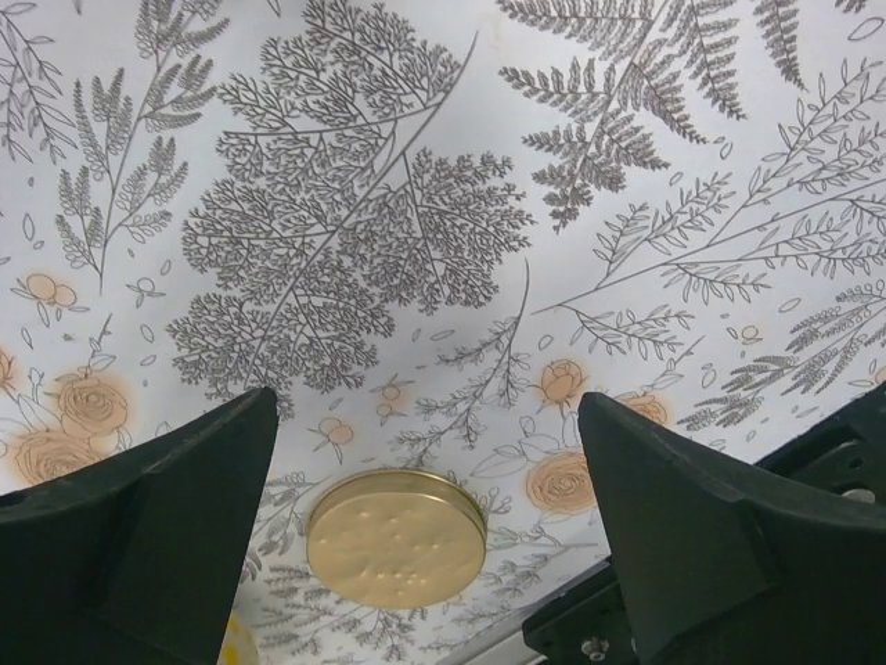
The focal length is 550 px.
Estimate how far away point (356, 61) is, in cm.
15.6
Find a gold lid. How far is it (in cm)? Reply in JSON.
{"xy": [395, 534], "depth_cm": 24.1}
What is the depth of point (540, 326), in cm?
20.3
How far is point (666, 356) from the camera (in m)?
0.211
